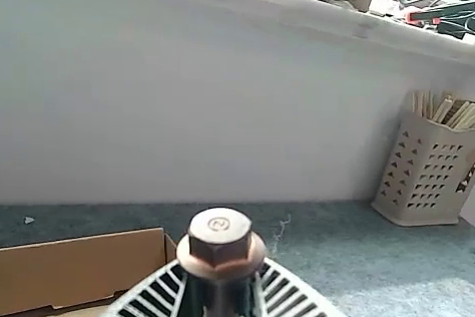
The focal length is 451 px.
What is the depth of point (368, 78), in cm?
60.5
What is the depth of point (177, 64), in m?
0.484
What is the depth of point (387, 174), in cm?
68.9
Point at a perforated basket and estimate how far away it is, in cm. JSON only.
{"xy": [434, 158], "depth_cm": 63.5}
